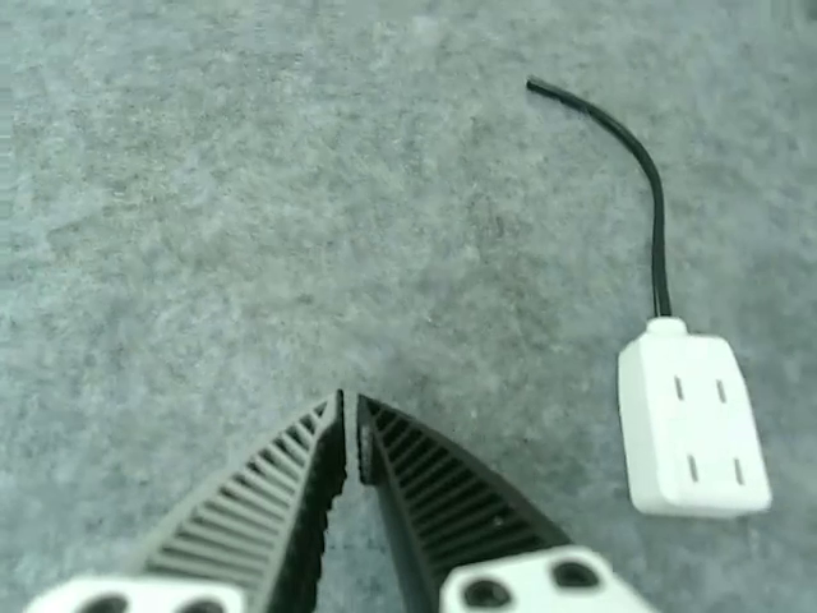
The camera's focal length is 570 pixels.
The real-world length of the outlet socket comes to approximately 57 millimeters.
